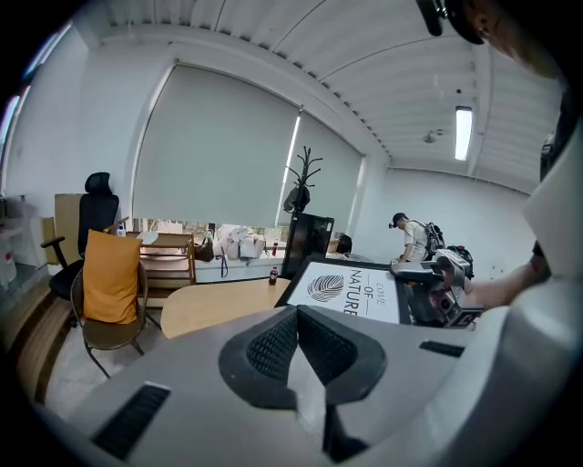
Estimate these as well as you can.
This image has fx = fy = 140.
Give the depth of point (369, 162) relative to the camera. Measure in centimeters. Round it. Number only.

248

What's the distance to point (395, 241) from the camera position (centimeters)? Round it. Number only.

280

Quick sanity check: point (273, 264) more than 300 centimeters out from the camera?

No.

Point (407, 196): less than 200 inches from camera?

Yes.

